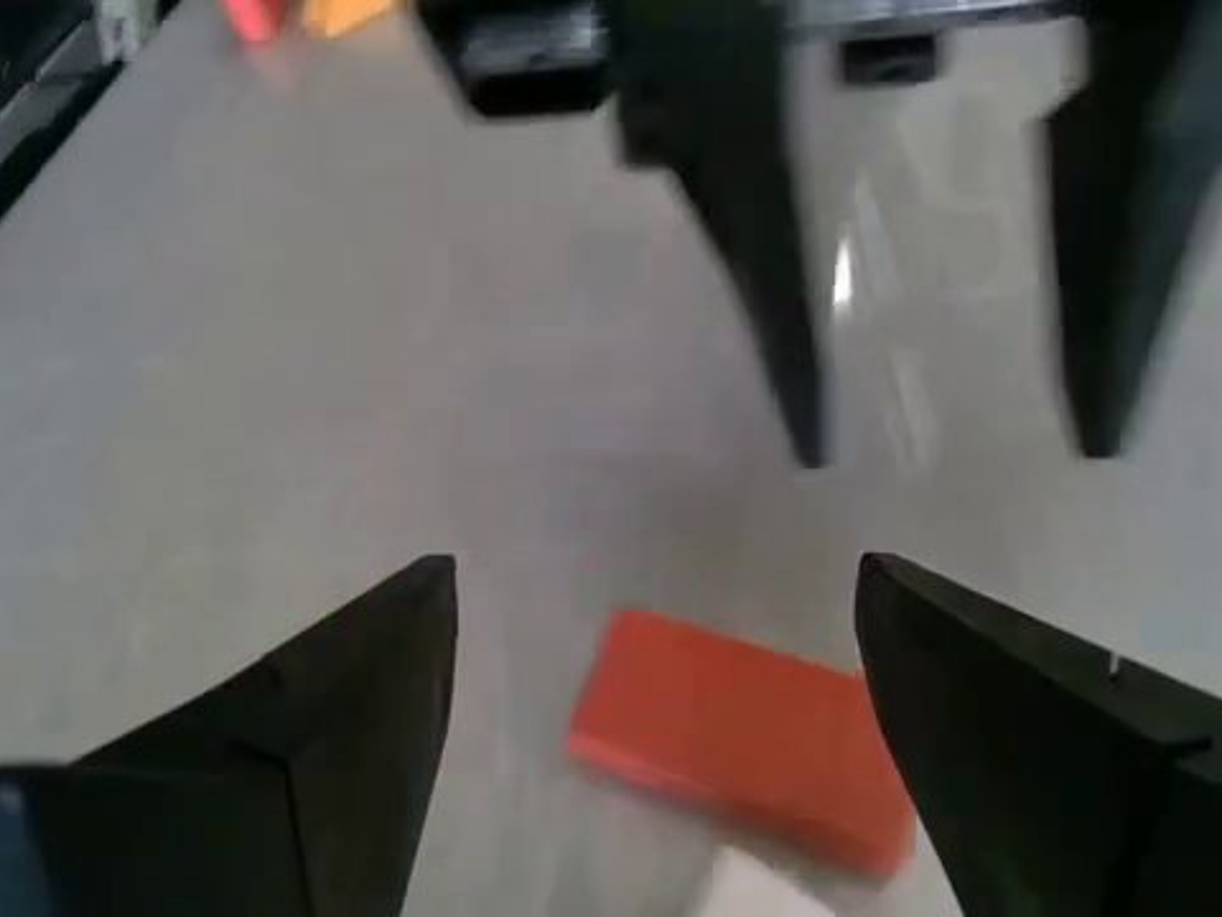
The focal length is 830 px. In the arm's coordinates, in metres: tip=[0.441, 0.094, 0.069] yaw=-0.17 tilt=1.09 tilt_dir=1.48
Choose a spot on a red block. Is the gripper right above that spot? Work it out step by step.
Red block: pixel (719, 722)
Where the gripper would land: (672, 761)
Error right in the picture: about 0.009 m
Error up in the picture: about 0.006 m
Picture right, in the arm's axes = (cos(yaw), sin(yaw)) = (cos(-0.17), sin(-0.17)) = (0.986, -0.169)
Picture up, in the arm's axes = (-sin(yaw), cos(yaw)) = (0.169, 0.986)
Move = error right * picture right + error up * picture up = 0.009 * (0.986, -0.169) + 0.006 * (0.169, 0.986) = (0.010, 0.004) m
New position = tip + move = (0.441, 0.094) + (0.010, 0.004) = (0.451, 0.098) m
Distance to move = sqrt(0.010^2 + 0.004^2) = 0.011 m
Lined up (within 0.02 m)? 0.011 < 0.02, so yes
